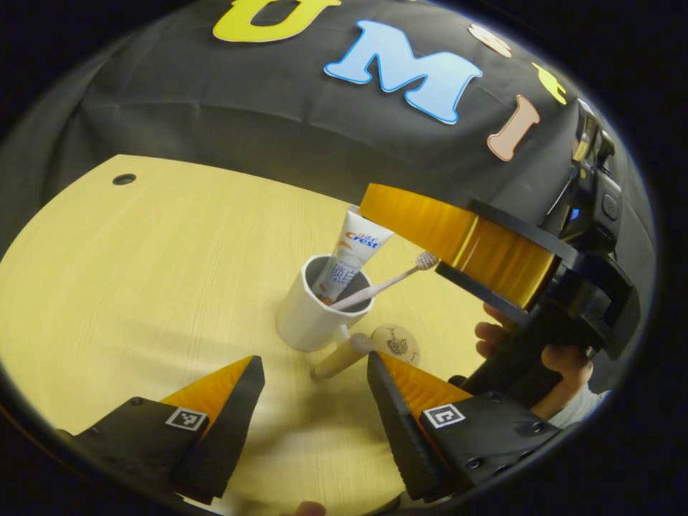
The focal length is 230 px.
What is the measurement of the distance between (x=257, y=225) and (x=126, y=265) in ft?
0.85

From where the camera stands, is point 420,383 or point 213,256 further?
point 213,256

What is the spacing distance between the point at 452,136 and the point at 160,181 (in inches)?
32.27

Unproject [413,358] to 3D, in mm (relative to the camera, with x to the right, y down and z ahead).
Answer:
(124, 192, 346)

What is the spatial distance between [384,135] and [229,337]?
25.41 inches

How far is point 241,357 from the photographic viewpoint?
8.75 inches

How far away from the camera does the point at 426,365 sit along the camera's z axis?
34.7 centimetres

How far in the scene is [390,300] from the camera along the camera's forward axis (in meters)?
0.44

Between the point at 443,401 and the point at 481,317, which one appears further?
the point at 481,317

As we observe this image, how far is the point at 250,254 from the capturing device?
0.35 m

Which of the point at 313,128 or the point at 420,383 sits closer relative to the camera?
the point at 420,383

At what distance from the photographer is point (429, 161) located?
61.7cm

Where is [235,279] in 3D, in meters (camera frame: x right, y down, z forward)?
(-0.155, 0.035, 0.301)

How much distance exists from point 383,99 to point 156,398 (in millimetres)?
803

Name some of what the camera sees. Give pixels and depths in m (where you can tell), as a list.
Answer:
- toothbrush (387, 284)
- toothpaste tube (355, 254)
- white cup (316, 315): 0.218 m
- small round wooden coaster (396, 343): 0.356 m
- wooden desktop (158, 272): 0.241 m

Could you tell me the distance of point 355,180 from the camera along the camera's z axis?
63.5 cm

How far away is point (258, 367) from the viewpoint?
0.427 ft

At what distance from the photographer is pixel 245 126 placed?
0.48 meters
